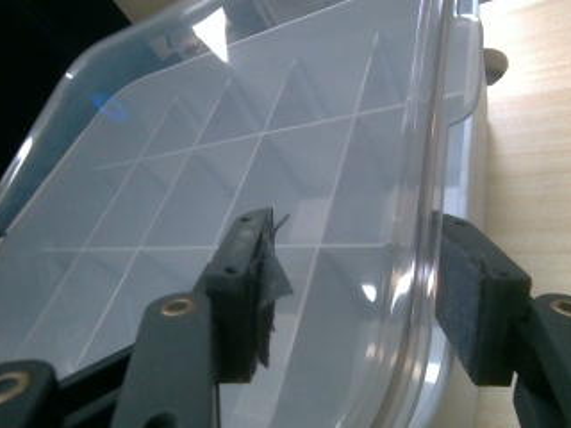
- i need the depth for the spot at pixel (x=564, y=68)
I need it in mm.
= 219
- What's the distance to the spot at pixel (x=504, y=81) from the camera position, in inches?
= 9.4
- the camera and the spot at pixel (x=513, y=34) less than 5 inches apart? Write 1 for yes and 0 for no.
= 0
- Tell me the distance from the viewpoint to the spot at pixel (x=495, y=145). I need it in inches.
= 8.5
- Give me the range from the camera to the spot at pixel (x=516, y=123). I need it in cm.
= 21.6
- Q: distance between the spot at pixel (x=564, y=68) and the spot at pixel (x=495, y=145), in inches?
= 2.6
